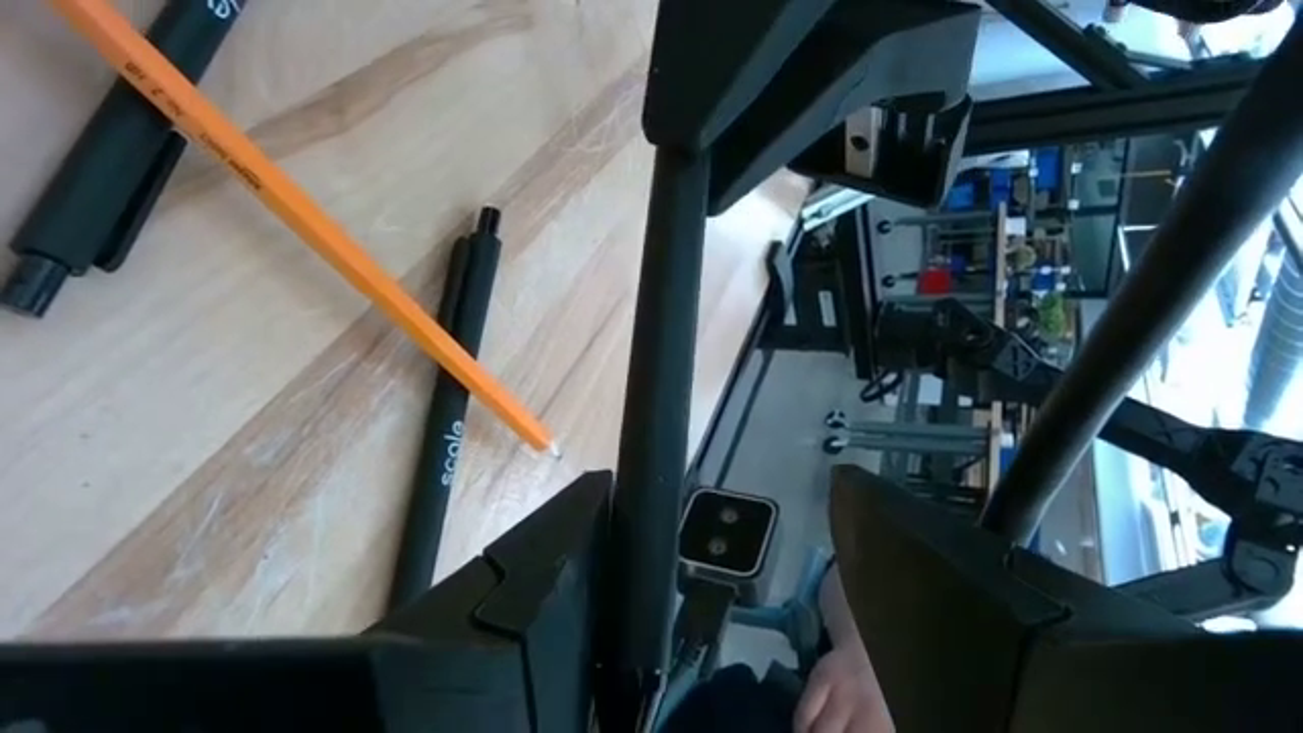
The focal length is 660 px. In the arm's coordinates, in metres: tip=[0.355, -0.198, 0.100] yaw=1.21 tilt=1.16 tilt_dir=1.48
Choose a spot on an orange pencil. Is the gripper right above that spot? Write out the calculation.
Orange pencil: at (306, 233)
Where the gripper would land: (303, 438)
Offset right in the picture ~ -0.003 m
Offset up in the picture ~ 0.046 m
Picture right, in the arm's axes = (cos(yaw), sin(yaw)) = (cos(1.21), sin(1.21)) = (0.353, 0.936)
Picture up, in the arm's axes = (-sin(yaw), cos(yaw)) = (-0.936, 0.353)
Move = offset right * picture right + offset up * picture up = -0.003 * (0.353, 0.936) + 0.046 * (-0.936, 0.353) = (-0.044, 0.013) m
Goal = tip + move = (0.355, -0.198) + (-0.044, 0.013) = (0.311, -0.185) m
Distance to move = sqrt((-0.044)**2 + 0.013**2) = 0.046 m
Lined up (within 0.02 m)? 0.046 >= 0.02, so no
